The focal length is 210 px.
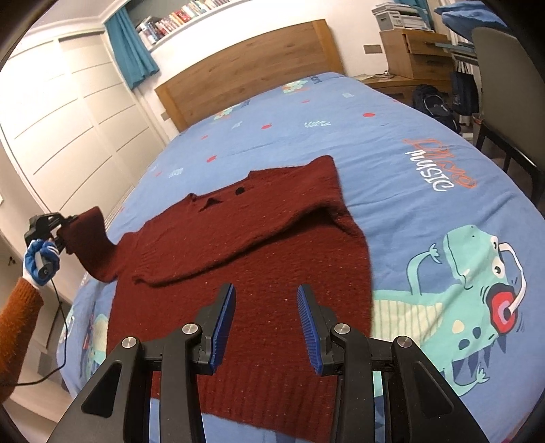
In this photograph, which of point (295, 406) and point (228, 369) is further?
point (228, 369)

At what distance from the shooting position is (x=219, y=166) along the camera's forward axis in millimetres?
617

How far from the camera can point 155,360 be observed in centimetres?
6.1

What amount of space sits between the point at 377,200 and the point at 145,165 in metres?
1.822

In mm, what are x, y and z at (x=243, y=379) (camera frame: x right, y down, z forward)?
(-28, 159, 188)

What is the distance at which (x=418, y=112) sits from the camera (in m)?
0.471

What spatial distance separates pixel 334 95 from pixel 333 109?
24.1 cm

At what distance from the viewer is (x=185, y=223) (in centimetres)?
42.6

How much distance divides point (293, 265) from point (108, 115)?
183.7 centimetres

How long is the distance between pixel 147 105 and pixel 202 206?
1.866 m

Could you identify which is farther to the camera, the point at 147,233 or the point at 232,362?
the point at 147,233

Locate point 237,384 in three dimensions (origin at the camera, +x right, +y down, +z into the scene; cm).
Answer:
(-3.4, 16.7, 18.6)

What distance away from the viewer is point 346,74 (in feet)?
4.205

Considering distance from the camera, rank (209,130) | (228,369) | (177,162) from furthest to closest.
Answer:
(209,130) > (177,162) > (228,369)

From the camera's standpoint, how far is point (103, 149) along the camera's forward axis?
109.6 centimetres

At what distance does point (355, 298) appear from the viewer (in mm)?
199

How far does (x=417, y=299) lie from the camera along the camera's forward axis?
7.07 inches

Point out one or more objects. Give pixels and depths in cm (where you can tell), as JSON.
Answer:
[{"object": "bed sheet", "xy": [426, 211], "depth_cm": 24.2}, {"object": "dark red knitted sweater", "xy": [252, 259], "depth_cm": 29.3}, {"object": "wooden cabinet", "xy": [412, 51]}, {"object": "chair", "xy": [508, 85]}, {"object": "wooden headboard", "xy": [252, 72], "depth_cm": 130.4}]
